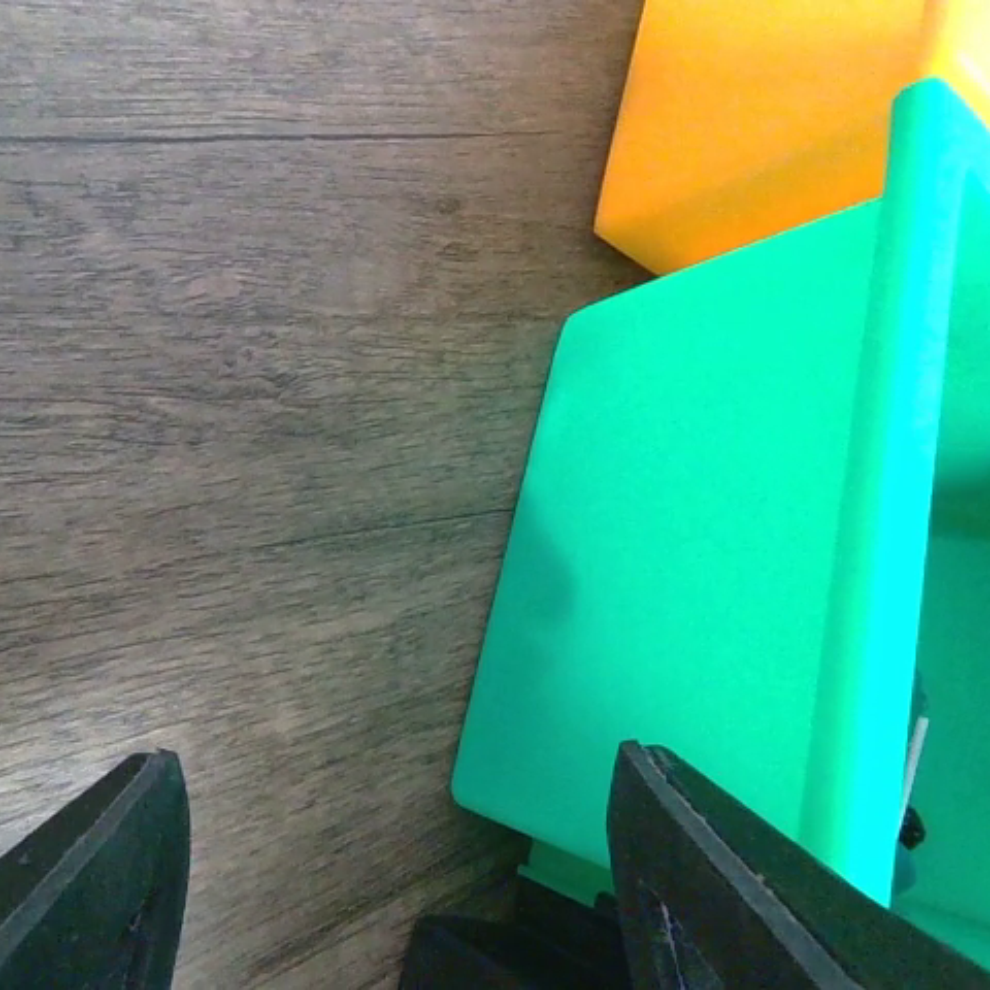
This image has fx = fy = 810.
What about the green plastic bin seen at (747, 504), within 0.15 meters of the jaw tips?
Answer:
yes
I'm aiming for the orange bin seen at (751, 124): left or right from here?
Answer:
right
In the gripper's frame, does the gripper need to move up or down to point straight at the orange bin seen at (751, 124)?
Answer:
up
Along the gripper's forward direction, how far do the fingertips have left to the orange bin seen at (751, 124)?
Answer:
7.9 centimeters
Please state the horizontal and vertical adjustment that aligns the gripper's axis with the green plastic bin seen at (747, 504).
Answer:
right 4.6 centimeters, up 2.6 centimeters
